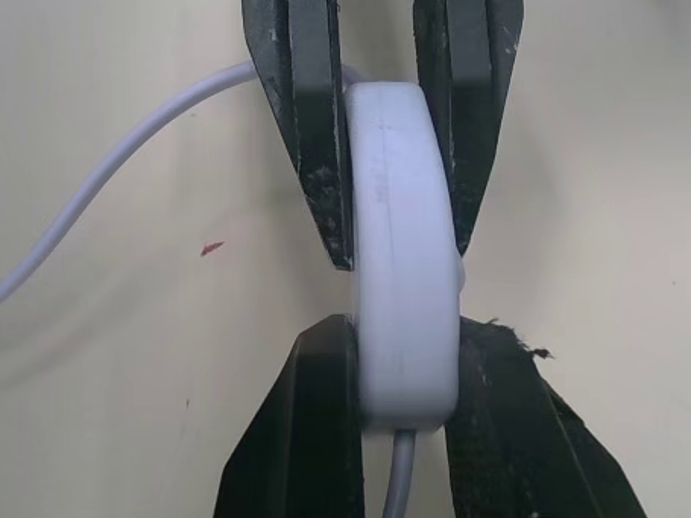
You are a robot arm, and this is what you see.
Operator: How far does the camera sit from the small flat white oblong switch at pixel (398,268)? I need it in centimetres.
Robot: 7.9 centimetres
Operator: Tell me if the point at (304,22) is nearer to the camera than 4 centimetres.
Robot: nope
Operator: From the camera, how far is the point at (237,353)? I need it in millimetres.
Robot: 154 millimetres
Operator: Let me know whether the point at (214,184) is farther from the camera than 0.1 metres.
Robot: yep
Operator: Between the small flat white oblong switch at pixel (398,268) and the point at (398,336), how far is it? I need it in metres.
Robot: 0.009 metres
